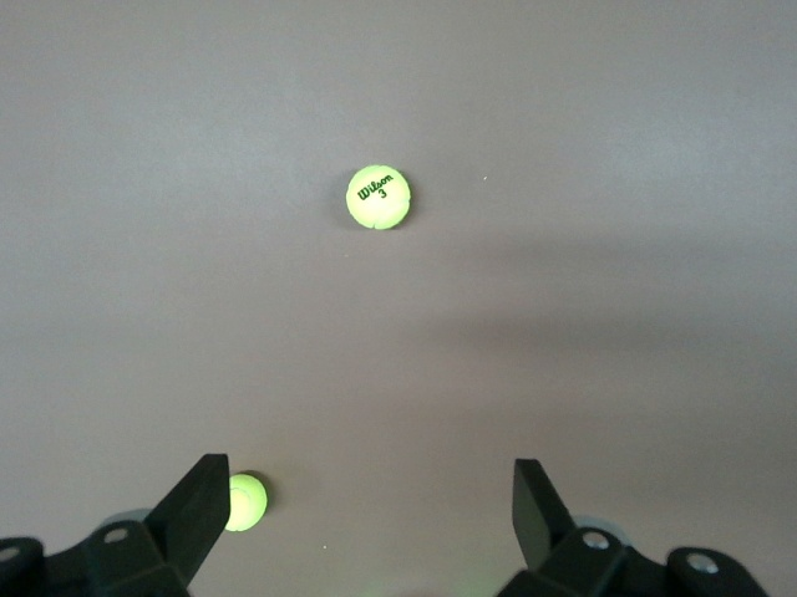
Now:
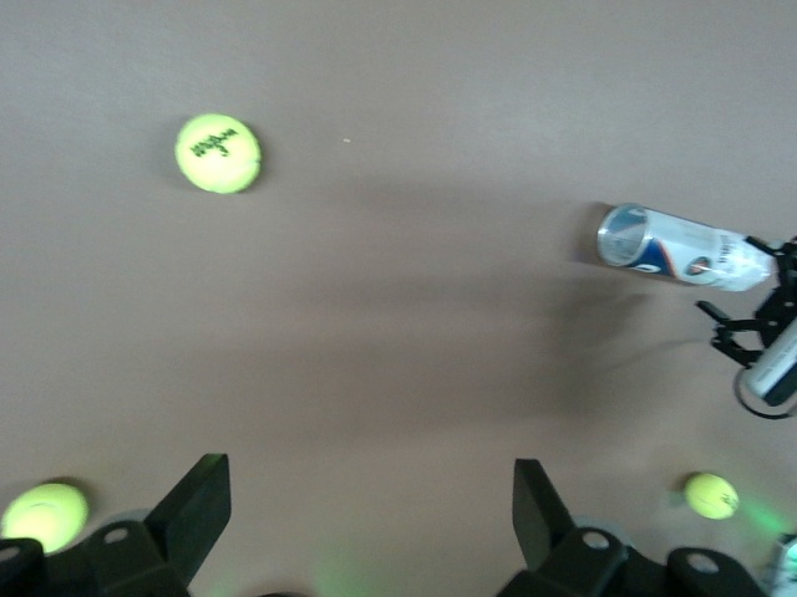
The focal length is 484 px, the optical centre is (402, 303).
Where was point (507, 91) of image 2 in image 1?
[639, 118]
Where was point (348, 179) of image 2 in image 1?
[486, 212]
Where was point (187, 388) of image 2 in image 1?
[348, 399]
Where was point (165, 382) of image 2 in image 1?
[330, 393]
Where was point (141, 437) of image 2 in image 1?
[310, 440]
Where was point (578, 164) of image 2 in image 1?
[723, 181]
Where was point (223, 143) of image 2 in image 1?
[382, 187]
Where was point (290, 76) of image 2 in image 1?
[436, 128]
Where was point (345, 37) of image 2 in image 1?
[482, 90]
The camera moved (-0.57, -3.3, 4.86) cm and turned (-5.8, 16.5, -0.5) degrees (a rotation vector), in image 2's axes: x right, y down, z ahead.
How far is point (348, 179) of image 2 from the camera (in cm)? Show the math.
Match in image 1: (486, 212)
Lens distortion: small
Corrected for the turn = (486, 212) rotated by (5.8, -16.5, 0.5) degrees = (347, 161)
Parallax in y = 161 - 179 = -18 px
Pixels from centre = 161 - 303 = -142 px
Depth = (focal length · move down - pixels from centre · move ahead) / parallax = (484 · (-3.3) - (-142) · 4.86) / (-18) = (-1597.2 - (-690.12)) / (-18) = -907.08 / (-18) = 50.4 cm
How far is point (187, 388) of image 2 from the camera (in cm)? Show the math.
Match in image 1: (348, 399)
Lens distortion: small
Corrected for the turn = (348, 399) rotated by (5.8, -16.5, 0.5) degrees = (199, 353)
Parallax in y = 353 - 388 = -35 px
Pixels from centre = 353 - 303 = 50 px
Depth = (focal length · move down - pixels from centre · move ahead) / parallax = (484 · (-3.3) - 50 · 4.86) / (-35) = (-1597.2 - 243) / (-35) = -1840.2 / (-35) = 52.6 cm
